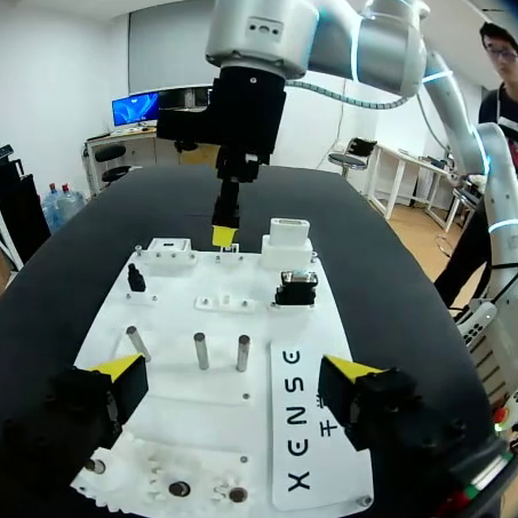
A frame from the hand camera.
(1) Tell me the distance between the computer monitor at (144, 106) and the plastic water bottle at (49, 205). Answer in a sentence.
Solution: That's roughly 68.6 inches.
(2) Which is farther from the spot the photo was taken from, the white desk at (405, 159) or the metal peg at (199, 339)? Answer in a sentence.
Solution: The white desk is more distant.
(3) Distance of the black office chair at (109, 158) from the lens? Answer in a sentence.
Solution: It's roughly 75.6 inches from the lens.
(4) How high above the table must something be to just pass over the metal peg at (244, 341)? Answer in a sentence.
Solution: It reaches 2.0 inches.
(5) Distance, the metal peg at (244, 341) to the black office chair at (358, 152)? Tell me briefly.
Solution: About 84.9 inches apart.
